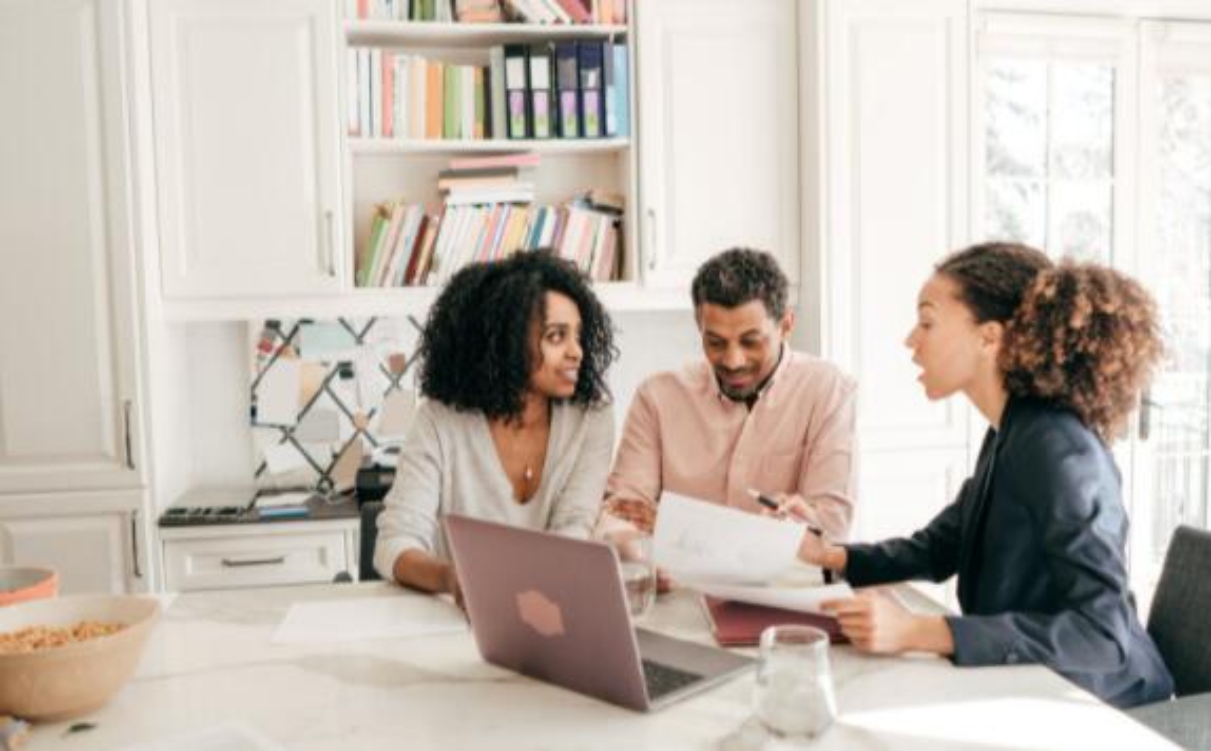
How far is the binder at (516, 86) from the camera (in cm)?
304.1
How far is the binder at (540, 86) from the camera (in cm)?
304.9
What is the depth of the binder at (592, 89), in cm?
305.1
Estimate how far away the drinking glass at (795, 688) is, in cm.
110.8
